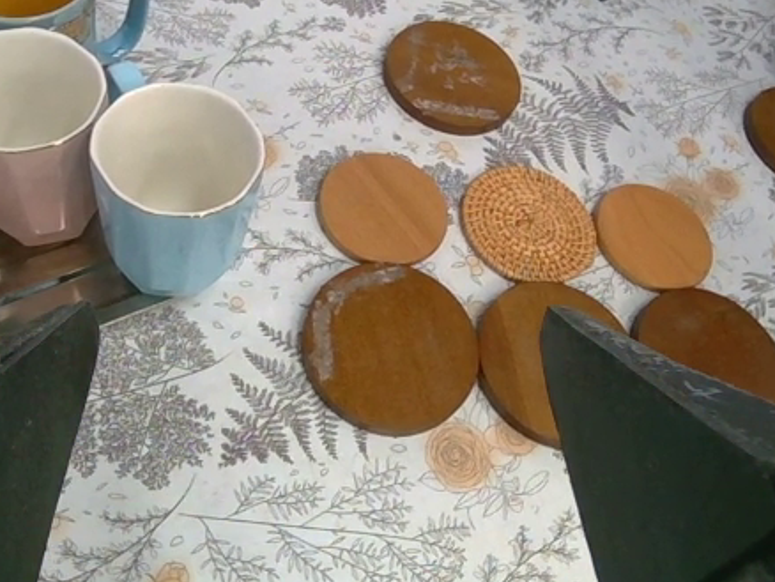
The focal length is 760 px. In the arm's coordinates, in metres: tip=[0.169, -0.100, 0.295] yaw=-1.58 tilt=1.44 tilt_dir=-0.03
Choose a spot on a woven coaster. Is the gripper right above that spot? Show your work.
Woven coaster: pixel (529, 227)
Spot straight below the gripper: (217, 562)
Offset right in the picture ~ 0.199 m
Offset up in the picture ~ 0.225 m
Picture right, in the arm's axes = (cos(yaw), sin(yaw)) = (cos(-1.58), sin(-1.58)) = (-0.009, -1.000)
Picture up, in the arm's axes = (-sin(yaw), cos(yaw)) = (1.000, -0.009)
Move = offset right * picture right + offset up * picture up = 0.199 * (-0.009, -1.000) + 0.225 * (1.000, -0.009) = (0.223, -0.201) m
Goal = tip + move = (0.169, -0.100) + (0.223, -0.201) = (0.392, -0.301) m
Distance to move = sqrt(0.223**2 + (-0.201)**2) = 0.300 m
Lined up (within 0.02 m)? 0.300 >= 0.02, so no
